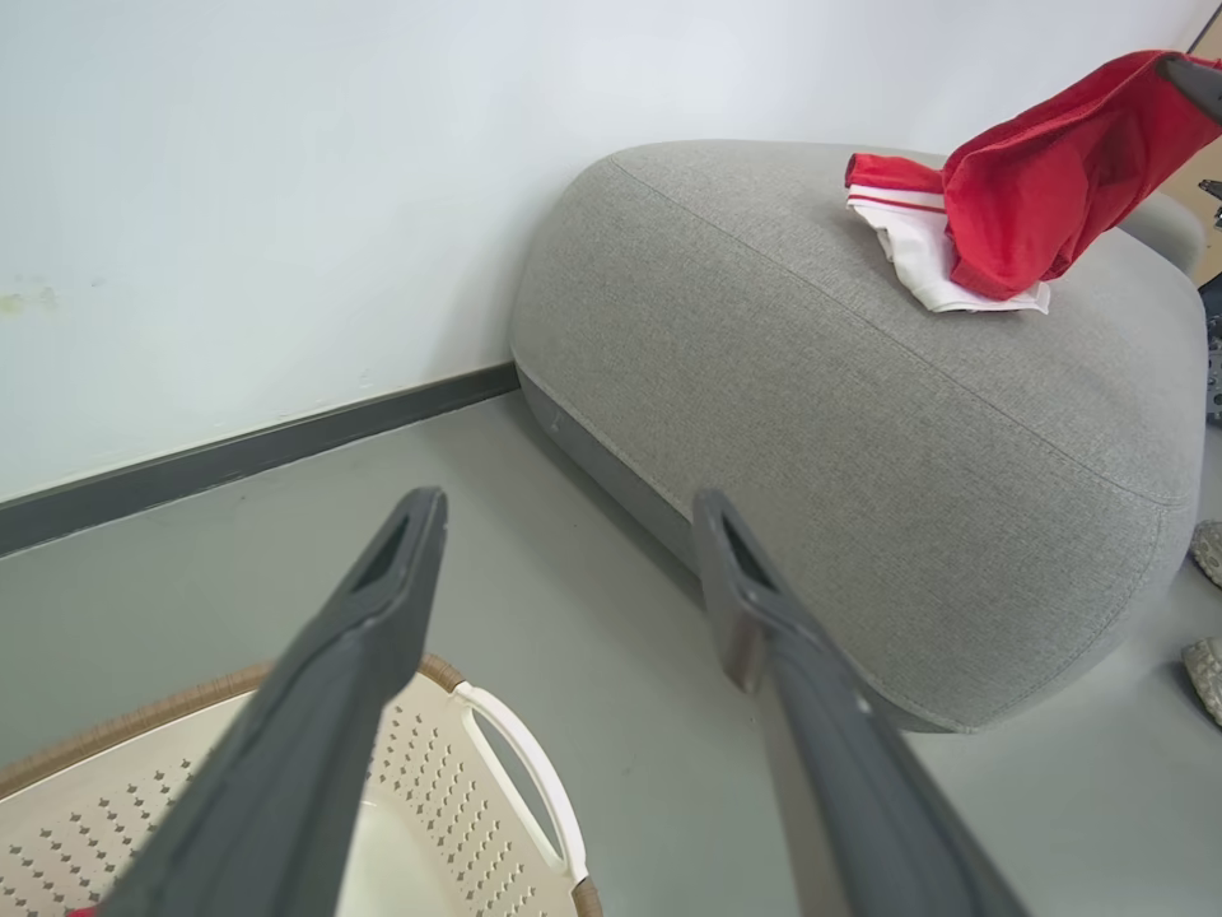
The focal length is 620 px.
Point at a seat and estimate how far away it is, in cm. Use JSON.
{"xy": [828, 383], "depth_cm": 42.0}
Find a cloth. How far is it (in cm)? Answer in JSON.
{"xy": [1020, 191], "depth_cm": 39.5}
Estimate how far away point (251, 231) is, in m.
0.423
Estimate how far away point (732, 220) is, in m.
0.463
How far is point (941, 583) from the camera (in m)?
0.404
